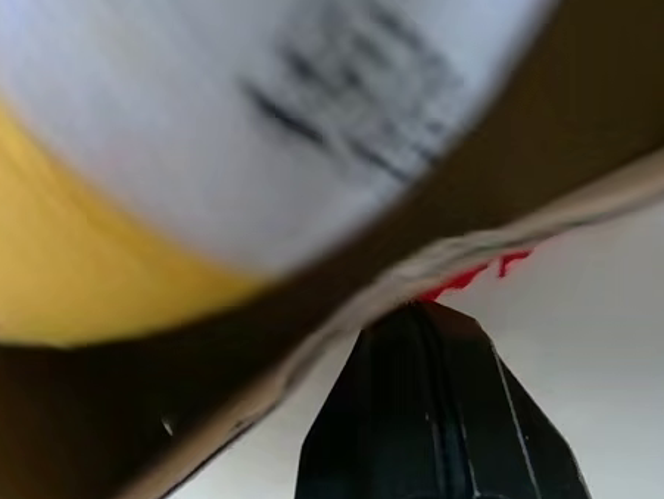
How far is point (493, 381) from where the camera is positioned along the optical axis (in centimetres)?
6.9

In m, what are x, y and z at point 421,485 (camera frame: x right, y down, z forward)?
(0.009, 0.024, 0.057)

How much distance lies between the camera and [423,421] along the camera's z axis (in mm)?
63

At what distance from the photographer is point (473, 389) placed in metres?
0.068

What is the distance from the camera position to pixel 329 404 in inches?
2.74

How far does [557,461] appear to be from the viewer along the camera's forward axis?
2.40 inches

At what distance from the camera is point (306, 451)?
63 mm

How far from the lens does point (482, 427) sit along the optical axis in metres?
0.063

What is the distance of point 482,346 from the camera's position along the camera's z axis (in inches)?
2.92

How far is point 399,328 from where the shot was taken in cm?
7.5
